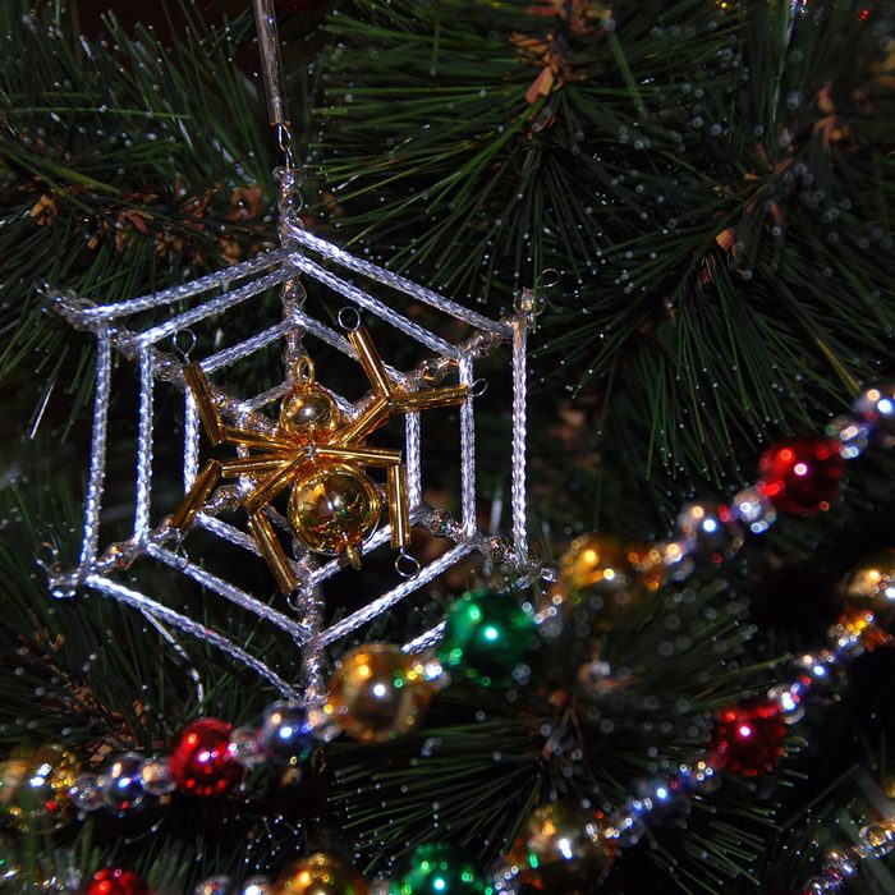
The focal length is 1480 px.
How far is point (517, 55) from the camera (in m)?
0.265
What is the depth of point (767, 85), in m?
0.271
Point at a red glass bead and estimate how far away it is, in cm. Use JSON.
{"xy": [801, 474], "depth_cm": 27.6}
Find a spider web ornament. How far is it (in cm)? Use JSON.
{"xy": [249, 417], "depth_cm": 31.1}
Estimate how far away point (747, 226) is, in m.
0.273
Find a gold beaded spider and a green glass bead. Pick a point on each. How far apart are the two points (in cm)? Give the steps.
Gold beaded spider: at (313, 463), depth: about 29.7 cm
Green glass bead: at (487, 638), depth: about 25.0 cm
Offset in the image plane: about 4.4 cm
Depth offset = 29.7 - 25.0 = 4.7 cm
Straight-line distance = sqrt(offset in the image plane^2 + depth offset^2) = sqrt(4.4^2 + 4.7^2) = 6.4 cm
